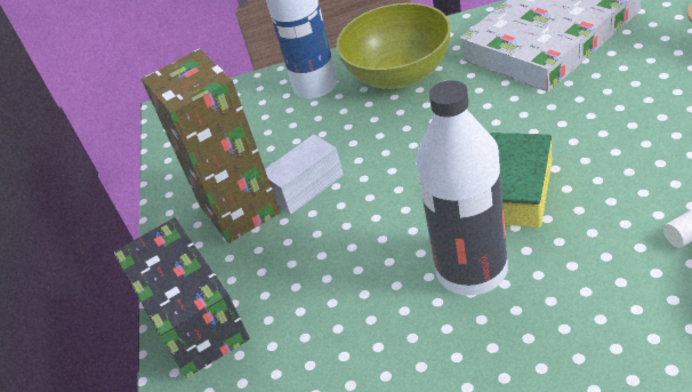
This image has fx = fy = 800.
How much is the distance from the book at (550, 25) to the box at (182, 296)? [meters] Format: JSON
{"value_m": 0.557}

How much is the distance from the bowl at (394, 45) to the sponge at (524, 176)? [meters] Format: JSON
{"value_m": 0.333}

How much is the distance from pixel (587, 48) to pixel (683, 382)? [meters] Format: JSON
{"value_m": 0.453}

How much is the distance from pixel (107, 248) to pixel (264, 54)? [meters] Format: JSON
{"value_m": 0.997}

